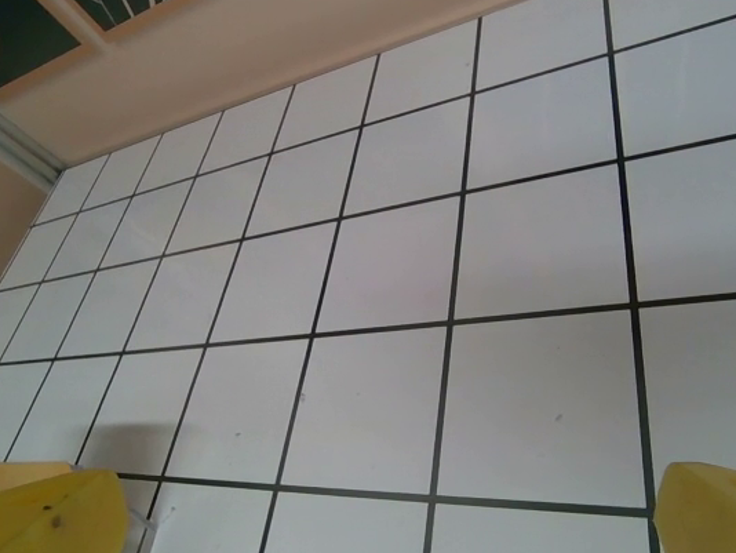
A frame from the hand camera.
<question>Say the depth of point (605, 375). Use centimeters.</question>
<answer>26.0 centimeters</answer>
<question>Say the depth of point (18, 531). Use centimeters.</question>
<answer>6.9 centimeters</answer>
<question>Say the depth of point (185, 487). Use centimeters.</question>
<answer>35.0 centimeters</answer>
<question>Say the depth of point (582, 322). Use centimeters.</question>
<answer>28.0 centimeters</answer>
